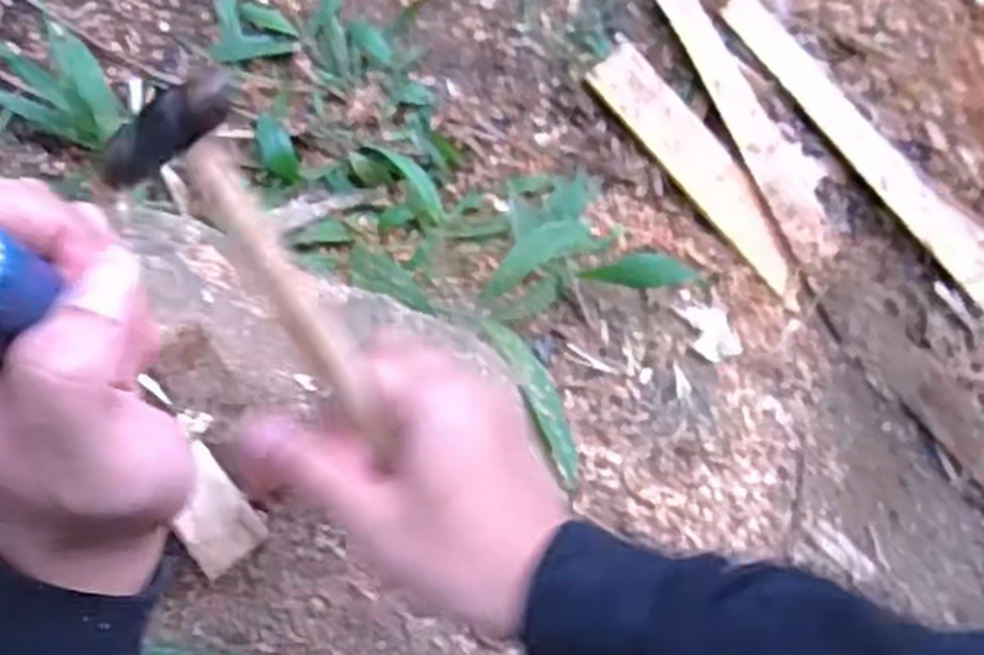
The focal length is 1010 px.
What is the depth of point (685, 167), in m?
0.759
